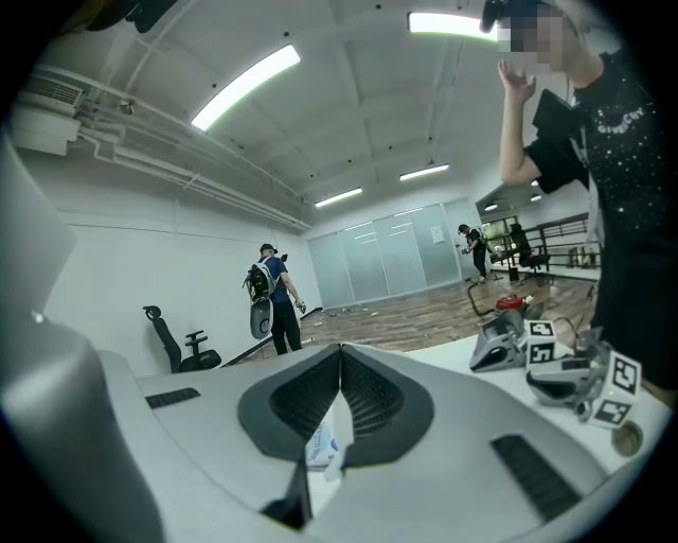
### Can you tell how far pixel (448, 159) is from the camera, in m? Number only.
3.570

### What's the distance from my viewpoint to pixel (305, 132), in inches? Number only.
95.6

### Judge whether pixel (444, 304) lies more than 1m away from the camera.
Yes

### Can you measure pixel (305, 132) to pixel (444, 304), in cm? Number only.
416.5

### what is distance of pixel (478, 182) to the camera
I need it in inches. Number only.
124.6

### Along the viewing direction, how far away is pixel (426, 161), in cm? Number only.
372.6

